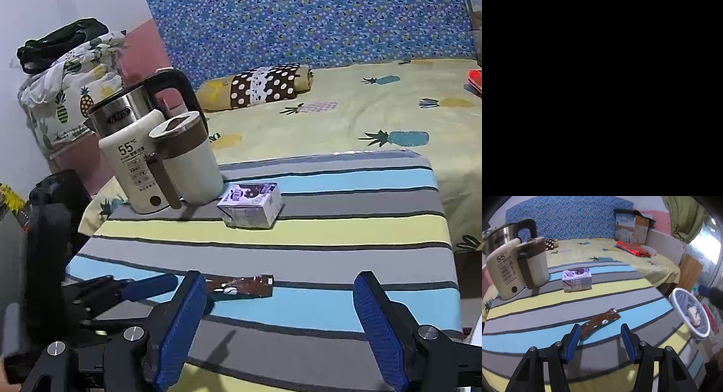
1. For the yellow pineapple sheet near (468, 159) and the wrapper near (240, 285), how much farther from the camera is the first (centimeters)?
13.5 centimetres
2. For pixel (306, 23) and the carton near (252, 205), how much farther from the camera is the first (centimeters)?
81.2 centimetres
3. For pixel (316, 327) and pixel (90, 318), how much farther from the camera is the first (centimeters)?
4.6 centimetres
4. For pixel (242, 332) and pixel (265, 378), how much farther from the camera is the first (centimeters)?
4.5 centimetres
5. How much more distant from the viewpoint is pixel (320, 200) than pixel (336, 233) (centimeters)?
5.8 centimetres
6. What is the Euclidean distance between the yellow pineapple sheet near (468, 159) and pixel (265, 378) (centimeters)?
52.3 centimetres
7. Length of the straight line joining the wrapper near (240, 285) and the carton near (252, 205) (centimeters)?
10.1 centimetres
